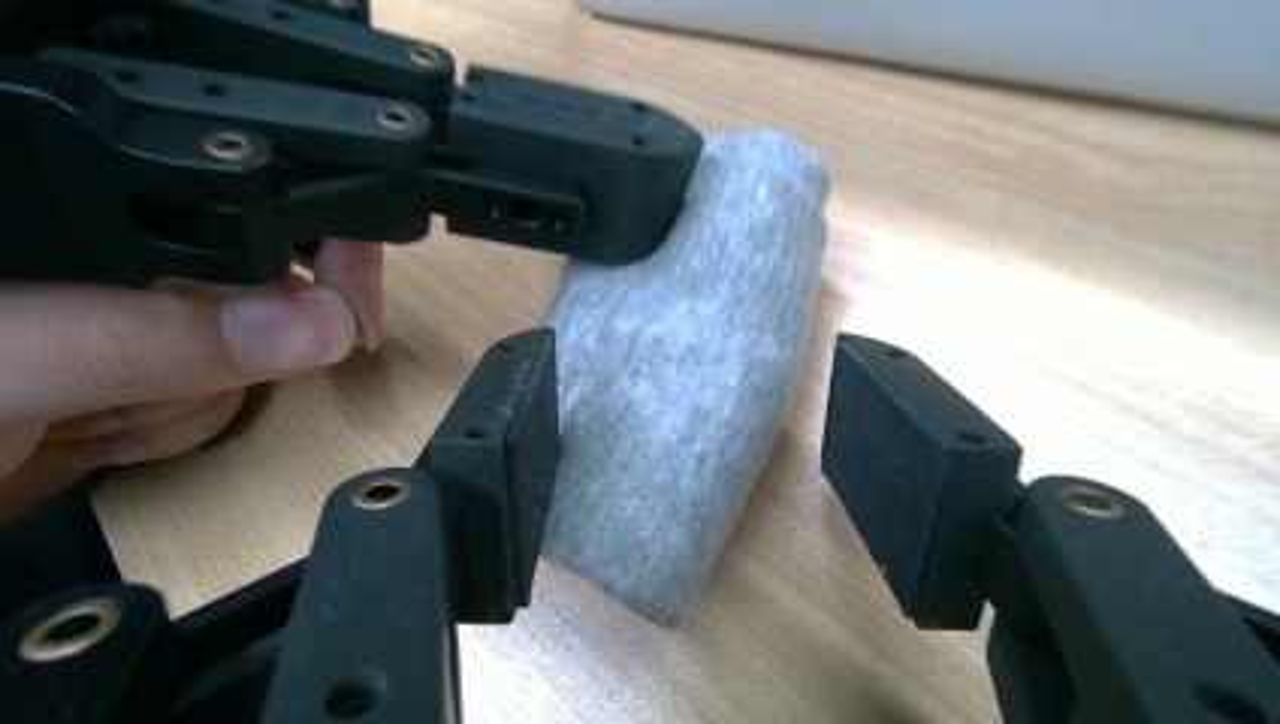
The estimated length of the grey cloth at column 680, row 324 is 3 in.
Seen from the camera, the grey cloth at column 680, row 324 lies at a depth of 4 in.
